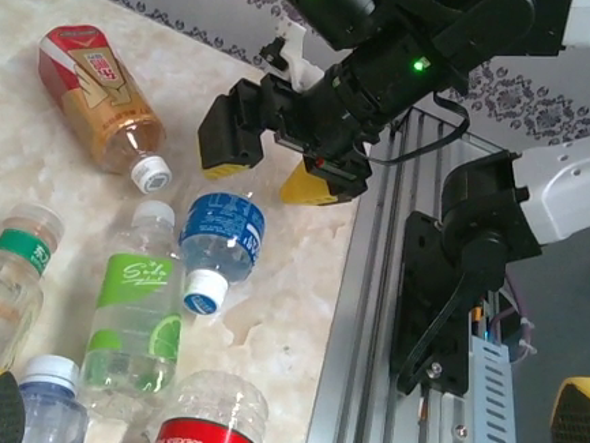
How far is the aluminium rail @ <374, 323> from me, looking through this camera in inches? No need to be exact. 19
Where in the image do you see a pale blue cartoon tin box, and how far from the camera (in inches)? not in this picture
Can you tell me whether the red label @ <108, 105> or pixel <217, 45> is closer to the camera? red label @ <108, 105>
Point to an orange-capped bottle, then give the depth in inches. not in this picture
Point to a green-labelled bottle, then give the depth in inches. <135, 310>, 13 inches
